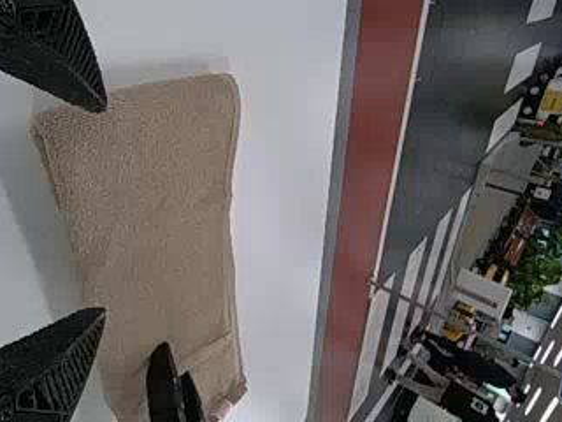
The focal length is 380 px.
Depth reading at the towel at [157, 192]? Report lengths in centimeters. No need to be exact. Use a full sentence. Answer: The towel at [157, 192] lies at roughly 34 cm from the camera.
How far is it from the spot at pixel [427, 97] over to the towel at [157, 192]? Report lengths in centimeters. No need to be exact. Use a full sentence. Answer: distance from the spot at pixel [427, 97] to the towel at [157, 192] is roughly 331 cm
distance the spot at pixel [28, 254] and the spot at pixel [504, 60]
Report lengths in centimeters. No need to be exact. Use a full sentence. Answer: The estimated distance from the spot at pixel [504, 60] to the spot at pixel [28, 254] is 590 cm.
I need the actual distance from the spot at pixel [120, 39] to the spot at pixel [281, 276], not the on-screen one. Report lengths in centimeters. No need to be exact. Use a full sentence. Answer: A straight line from the spot at pixel [120, 39] to the spot at pixel [281, 276] would be 41 cm long.
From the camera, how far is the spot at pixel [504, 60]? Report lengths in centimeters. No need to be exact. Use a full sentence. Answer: Relative to the camera, the spot at pixel [504, 60] sits at a depth of 496 cm.
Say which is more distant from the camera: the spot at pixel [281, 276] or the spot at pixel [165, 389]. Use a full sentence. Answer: Comparing the spot at pixel [165, 389] and the spot at pixel [281, 276], the more distant object is the spot at pixel [281, 276].
